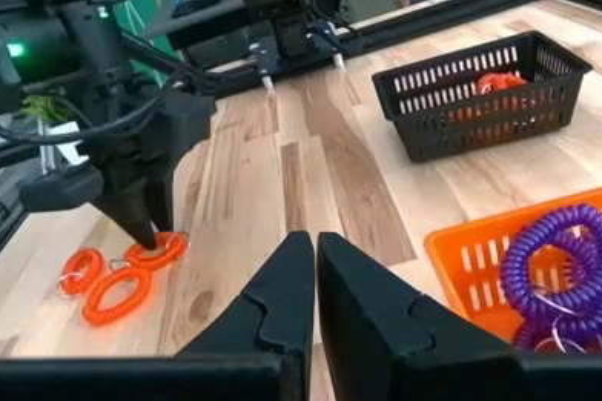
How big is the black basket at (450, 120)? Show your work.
True size ≈ 14.9 cm
Edges: (394, 121), (591, 67)
Size in the image = sqrt((591 - 394)^2 + (121 - 67)^2) = 204 px
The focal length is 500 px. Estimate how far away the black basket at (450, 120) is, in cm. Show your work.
Distance from the camera = focal length * true size / size in the image = 500 * 14.9 / 204 = 36.5 cm
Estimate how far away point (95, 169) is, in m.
0.360
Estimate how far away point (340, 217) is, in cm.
40.0
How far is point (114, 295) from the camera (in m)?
0.395
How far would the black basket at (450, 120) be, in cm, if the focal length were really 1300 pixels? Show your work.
Distance from the camera = focal length * true size / size in the image = 1300 * 14.9 / 204 = 95.0 cm
